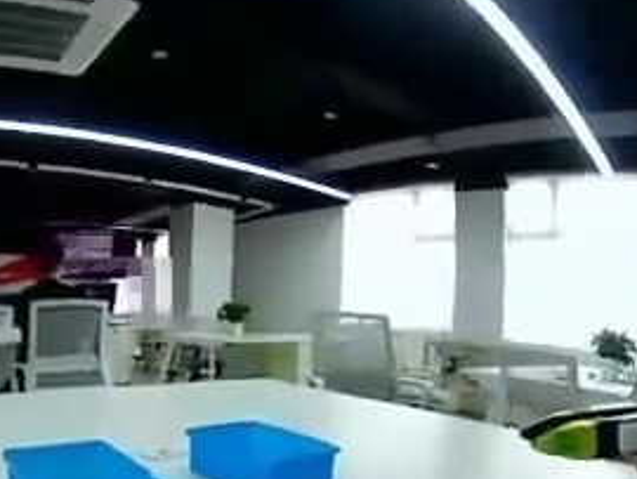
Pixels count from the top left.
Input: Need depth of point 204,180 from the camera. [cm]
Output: 535.6 cm
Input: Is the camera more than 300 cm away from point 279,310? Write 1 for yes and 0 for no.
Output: 1
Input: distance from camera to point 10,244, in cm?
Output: 455.7 cm
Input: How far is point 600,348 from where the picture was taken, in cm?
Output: 293.6 cm
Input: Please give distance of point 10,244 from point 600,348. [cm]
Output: 540.8 cm
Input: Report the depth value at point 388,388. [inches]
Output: 94.7 in
